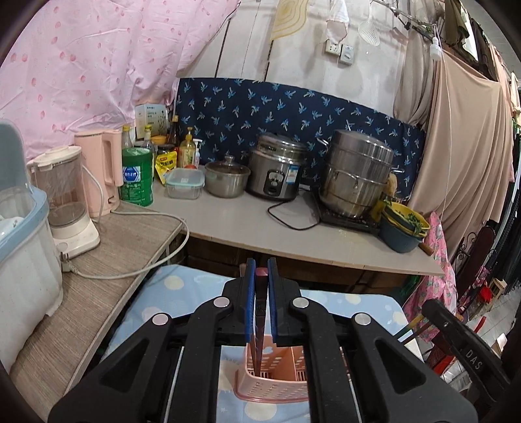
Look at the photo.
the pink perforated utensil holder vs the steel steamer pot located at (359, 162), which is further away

The steel steamer pot

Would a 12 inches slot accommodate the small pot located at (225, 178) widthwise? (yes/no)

Yes

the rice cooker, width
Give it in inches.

8.8 inches

